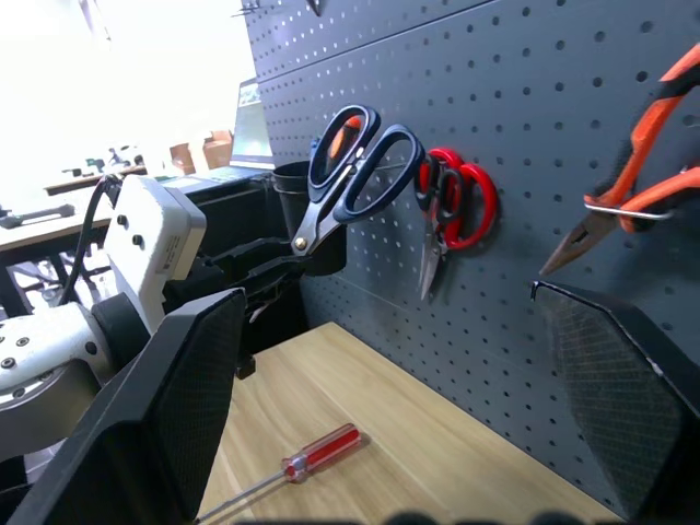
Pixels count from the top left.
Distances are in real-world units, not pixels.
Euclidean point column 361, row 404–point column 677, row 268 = 35 cm
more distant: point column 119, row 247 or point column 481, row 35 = point column 481, row 35
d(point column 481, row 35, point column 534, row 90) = 6 cm
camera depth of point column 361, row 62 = 41 cm
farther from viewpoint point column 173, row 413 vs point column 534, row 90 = point column 534, row 90
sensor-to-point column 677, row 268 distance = 24 cm
